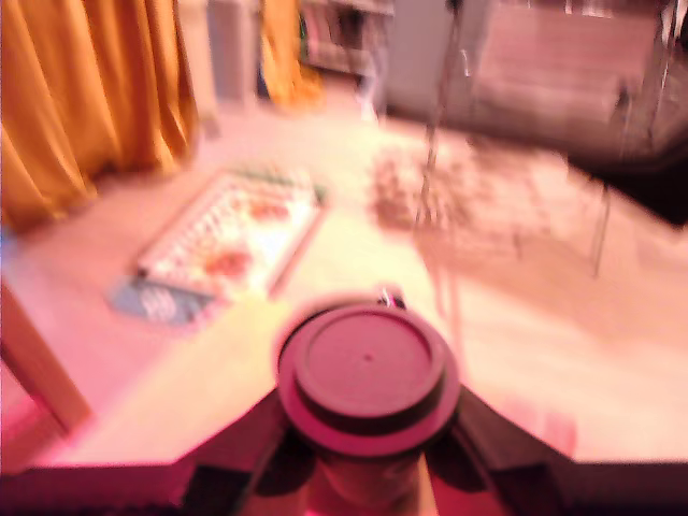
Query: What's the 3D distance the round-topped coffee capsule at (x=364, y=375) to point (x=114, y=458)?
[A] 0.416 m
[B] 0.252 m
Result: B
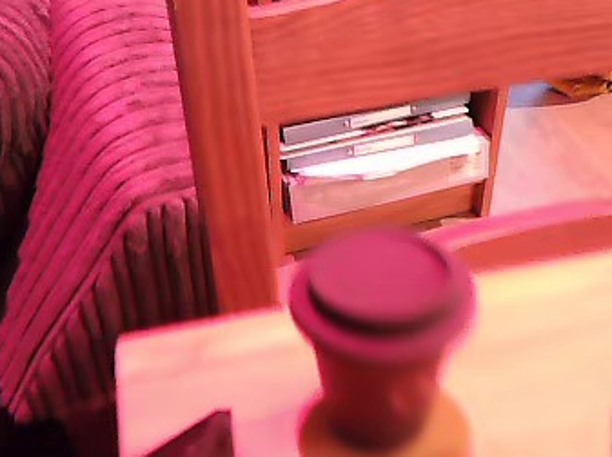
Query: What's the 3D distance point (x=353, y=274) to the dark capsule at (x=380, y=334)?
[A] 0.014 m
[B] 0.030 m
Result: A
